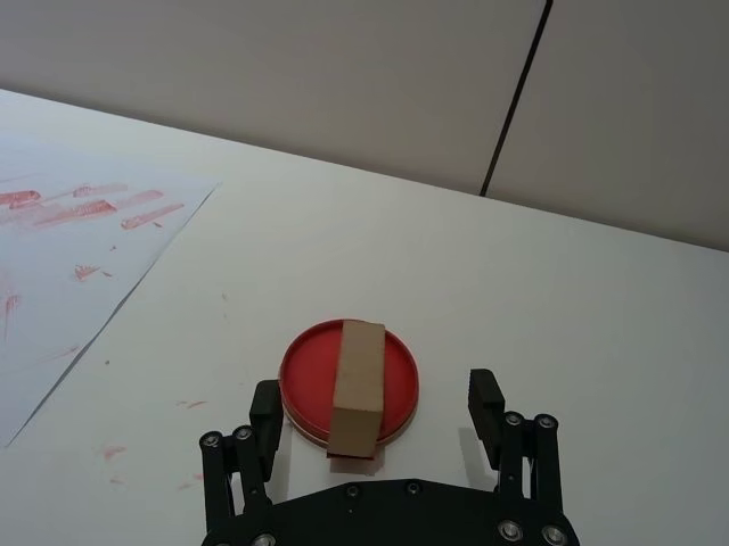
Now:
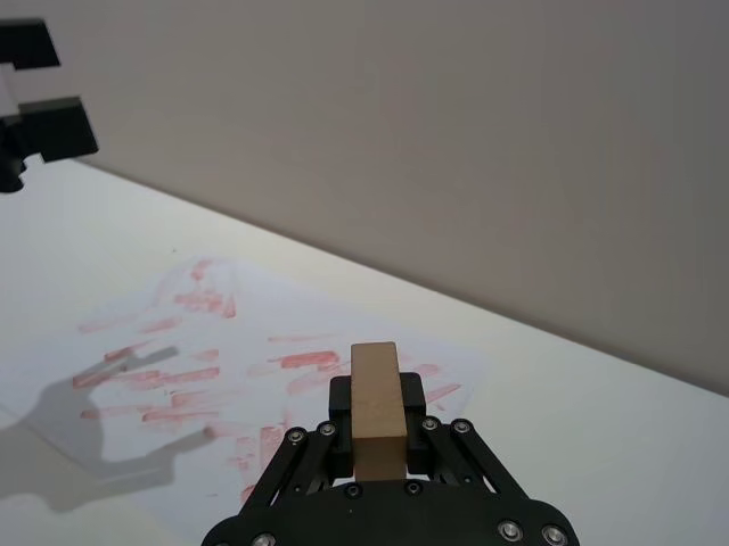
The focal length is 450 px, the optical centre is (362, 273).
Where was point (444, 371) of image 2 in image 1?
[168, 194]
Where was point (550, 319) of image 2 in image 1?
[285, 137]
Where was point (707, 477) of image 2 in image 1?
[403, 244]
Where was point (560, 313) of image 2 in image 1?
[292, 129]
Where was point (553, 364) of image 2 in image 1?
[283, 177]
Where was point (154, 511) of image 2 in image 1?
out of view
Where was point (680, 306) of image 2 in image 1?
[387, 103]
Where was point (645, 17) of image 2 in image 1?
out of view
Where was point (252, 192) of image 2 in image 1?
out of view
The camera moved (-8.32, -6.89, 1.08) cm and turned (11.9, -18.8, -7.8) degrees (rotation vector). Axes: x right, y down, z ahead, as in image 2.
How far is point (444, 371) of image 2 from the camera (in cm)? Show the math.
Same point in image 1: (168, 194)
Lens distortion: small
Without the rotation = (168, 194) rotated by (-11.9, 18.8, 7.8) degrees = (333, 278)
Parallax in x = 333 - 444 = -111 px
Pixels from centre = 333 - 362 = -29 px
Depth = (focal length × move right - pixels from centre × move ahead) / parallax = (450 × (-8.32) - (-29) × 1.08) / (-111) = (-3744 - (-31.32)) / (-111) = -3712.68 / (-111) = 33.4 cm
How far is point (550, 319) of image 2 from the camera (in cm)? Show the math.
Same point in image 1: (285, 137)
Lens distortion: small
Without the rotation = (285, 137) rotated by (-11.9, 18.8, 7.8) degrees = (446, 236)
Parallax in x = 446 - 550 = -104 px
Pixels from centre = 446 - 362 = 84 px
Depth = (focal length × move right - pixels from centre × move ahead) / parallax = (450 × (-8.32) - 84 × 1.08) / (-104) = (-3744 - 90.72) / (-104) = -3834.72 / (-104) = 36.9 cm
